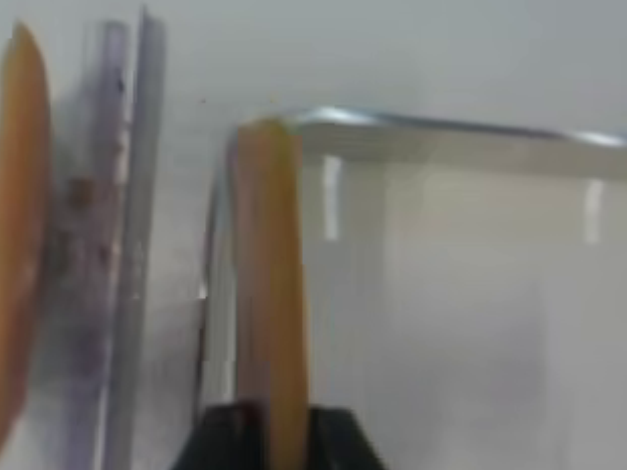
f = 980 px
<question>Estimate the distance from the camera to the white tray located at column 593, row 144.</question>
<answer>28.9 cm</answer>
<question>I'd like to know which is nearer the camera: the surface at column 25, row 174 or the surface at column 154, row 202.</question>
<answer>The surface at column 25, row 174</answer>
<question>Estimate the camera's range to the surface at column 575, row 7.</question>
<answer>29.9 cm</answer>
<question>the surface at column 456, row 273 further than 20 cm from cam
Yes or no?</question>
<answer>Yes</answer>
